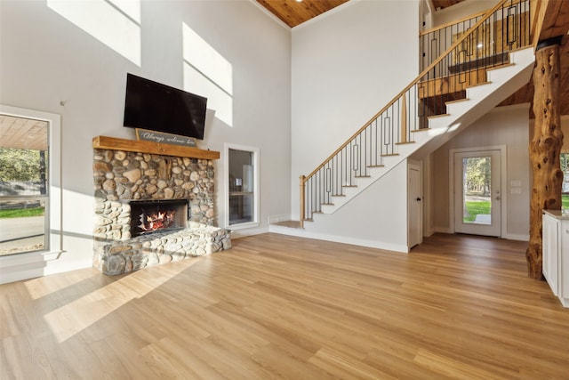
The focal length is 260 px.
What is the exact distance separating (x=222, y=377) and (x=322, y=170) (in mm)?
5715

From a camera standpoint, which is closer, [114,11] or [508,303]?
[508,303]

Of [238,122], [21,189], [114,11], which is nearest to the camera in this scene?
[21,189]

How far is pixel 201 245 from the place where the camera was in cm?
455

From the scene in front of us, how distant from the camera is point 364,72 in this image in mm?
6242

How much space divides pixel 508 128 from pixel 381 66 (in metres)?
3.23

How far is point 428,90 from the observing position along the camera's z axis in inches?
200

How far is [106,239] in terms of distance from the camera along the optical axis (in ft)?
13.1

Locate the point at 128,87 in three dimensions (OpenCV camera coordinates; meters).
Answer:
(-2.47, -1.62, 4.20)

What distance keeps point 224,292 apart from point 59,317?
4.85 ft

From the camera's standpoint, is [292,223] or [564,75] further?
[292,223]

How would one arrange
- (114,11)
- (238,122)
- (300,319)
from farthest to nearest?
(238,122), (114,11), (300,319)

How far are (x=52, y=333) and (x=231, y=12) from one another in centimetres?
645

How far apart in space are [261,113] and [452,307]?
5588mm

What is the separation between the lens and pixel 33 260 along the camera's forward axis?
3.41 meters

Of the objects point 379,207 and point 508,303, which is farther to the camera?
point 379,207

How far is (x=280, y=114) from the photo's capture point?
7227 millimetres

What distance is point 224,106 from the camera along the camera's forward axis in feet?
19.0

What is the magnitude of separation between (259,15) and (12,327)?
23.7ft

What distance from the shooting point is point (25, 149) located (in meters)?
3.42

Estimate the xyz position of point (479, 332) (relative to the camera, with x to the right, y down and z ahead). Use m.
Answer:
(1.56, 1.14, 2.11)

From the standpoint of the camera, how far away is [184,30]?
509cm

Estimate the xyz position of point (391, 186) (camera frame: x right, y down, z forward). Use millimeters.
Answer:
(1965, -65, 4855)
